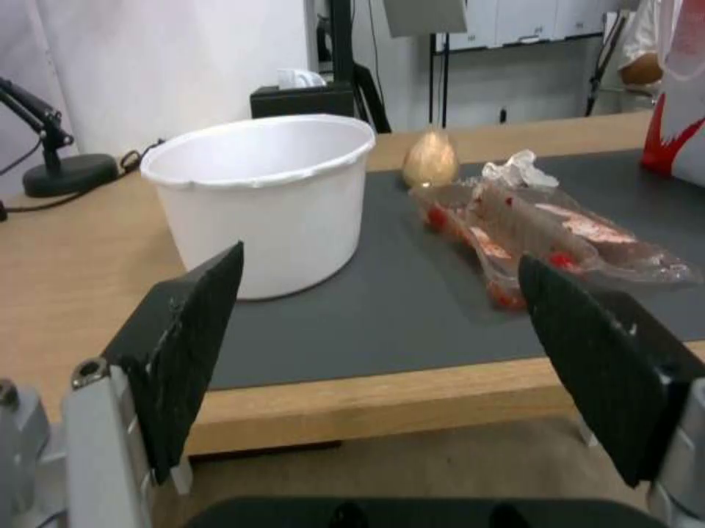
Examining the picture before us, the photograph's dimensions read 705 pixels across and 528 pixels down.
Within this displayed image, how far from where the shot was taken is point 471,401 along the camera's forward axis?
0.785ft

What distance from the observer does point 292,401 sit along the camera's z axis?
24.4 centimetres

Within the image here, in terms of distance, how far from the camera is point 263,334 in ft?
0.969

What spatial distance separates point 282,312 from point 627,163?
1.802ft

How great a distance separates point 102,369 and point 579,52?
3.677 metres

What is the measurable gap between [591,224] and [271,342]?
325 millimetres

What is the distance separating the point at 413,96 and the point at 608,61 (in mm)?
1380

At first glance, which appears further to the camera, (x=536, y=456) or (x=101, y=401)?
(x=536, y=456)

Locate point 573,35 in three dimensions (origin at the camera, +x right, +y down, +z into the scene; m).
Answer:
(1.703, -1.347, 2.729)

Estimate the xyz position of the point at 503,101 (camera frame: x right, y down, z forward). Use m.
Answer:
(1.280, -1.059, 3.013)

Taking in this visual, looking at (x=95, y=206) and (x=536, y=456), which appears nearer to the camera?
(x=95, y=206)

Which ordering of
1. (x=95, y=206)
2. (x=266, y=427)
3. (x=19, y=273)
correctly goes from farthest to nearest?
(x=95, y=206) > (x=19, y=273) > (x=266, y=427)

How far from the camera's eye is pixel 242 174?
0.467 metres

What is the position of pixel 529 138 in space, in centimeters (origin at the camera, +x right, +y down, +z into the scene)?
(35.1, -19.2, 70.5)

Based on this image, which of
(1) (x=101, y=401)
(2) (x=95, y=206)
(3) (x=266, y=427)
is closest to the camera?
(1) (x=101, y=401)

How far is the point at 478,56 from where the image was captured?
9.431 feet

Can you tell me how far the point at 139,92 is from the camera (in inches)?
31.79

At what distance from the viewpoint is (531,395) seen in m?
0.239

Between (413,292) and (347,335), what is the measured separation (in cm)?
7.3

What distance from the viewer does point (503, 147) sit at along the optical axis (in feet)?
2.201

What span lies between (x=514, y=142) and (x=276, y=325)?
1.928ft

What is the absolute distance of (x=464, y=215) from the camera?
0.417m

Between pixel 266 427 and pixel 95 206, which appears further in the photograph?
pixel 95 206
